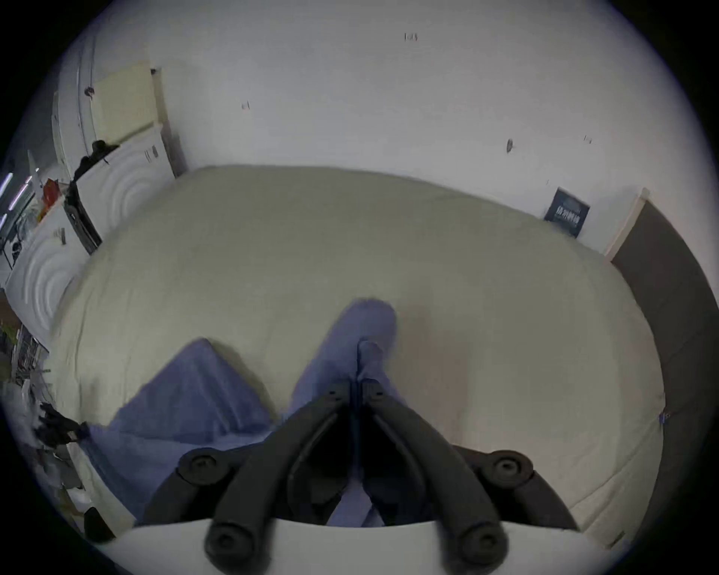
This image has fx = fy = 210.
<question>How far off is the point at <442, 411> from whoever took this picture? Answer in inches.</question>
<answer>7.6 inches from the camera.</answer>
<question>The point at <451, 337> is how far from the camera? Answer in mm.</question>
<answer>Roughly 250 millimeters from the viewpoint.</answer>
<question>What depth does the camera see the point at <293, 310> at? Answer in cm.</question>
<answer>Maybe 27.2 centimeters.</answer>
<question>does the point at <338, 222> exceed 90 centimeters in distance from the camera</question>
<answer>No.</answer>
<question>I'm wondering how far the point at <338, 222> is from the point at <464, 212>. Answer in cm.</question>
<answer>They're about 30.7 centimeters apart.</answer>
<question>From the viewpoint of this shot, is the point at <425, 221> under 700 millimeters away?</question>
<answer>Yes.</answer>
